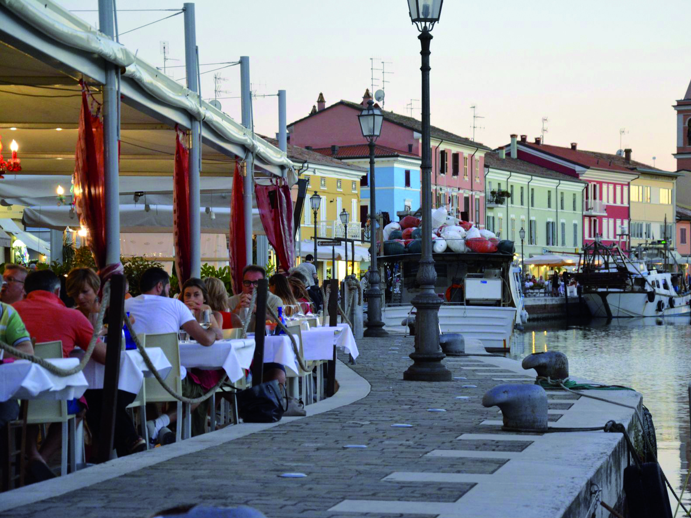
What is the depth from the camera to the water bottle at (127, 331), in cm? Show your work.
Edges: (127, 312), (132, 349)
True size parallel to the image plane ~ 26.2 cm
Apparent size = sqrt((132 - 127)**2 + (349 - 312)**2) = 37 px
Focal length ~ 1930 px
Distance = focal length * true size / apparent size = 1930 * 26.2 / 37 = 1366.6 cm
